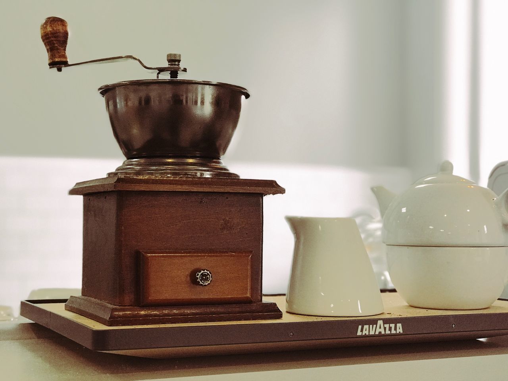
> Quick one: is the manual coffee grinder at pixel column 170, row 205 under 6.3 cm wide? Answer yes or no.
no
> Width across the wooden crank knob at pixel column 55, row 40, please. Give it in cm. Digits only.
1.9
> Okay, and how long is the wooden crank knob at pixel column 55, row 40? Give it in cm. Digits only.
3.5
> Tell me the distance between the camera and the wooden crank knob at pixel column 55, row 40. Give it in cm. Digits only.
73.0
